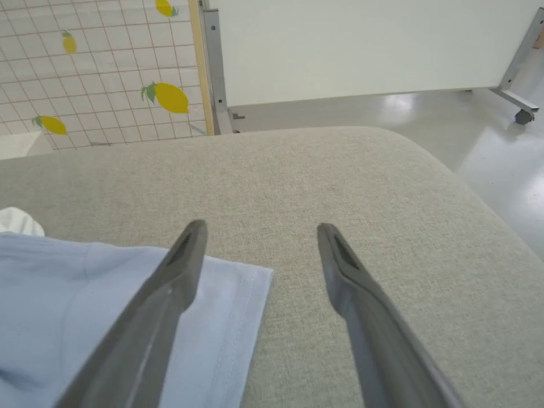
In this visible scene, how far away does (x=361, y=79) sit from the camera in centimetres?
105.0

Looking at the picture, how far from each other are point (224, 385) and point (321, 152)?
254 mm

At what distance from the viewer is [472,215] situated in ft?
0.885

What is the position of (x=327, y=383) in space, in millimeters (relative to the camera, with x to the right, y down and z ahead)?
(31, 101, 157)

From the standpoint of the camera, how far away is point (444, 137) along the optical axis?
1.091 m

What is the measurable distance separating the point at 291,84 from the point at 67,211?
3.033 ft

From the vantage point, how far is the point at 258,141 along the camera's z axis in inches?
13.22

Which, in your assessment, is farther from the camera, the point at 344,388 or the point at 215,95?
the point at 215,95

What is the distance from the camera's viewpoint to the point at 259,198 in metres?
0.256

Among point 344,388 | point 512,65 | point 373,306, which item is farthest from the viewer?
point 512,65

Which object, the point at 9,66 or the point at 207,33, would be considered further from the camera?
the point at 207,33

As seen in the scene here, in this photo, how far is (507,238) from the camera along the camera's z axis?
24.8cm

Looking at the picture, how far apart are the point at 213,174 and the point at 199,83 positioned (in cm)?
56.6

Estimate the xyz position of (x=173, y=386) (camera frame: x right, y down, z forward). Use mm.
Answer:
(-51, 94, 138)

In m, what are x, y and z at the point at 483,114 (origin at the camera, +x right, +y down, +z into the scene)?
(0.900, -0.384, 1.223)

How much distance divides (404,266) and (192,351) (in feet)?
0.538

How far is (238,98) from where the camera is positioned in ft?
3.263

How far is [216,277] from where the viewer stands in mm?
189

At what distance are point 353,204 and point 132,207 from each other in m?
0.200

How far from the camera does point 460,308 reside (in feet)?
0.653

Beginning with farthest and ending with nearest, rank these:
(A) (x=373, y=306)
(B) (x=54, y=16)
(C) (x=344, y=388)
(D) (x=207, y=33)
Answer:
(D) (x=207, y=33), (B) (x=54, y=16), (C) (x=344, y=388), (A) (x=373, y=306)

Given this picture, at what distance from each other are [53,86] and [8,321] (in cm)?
74.4

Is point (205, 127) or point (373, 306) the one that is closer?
point (373, 306)
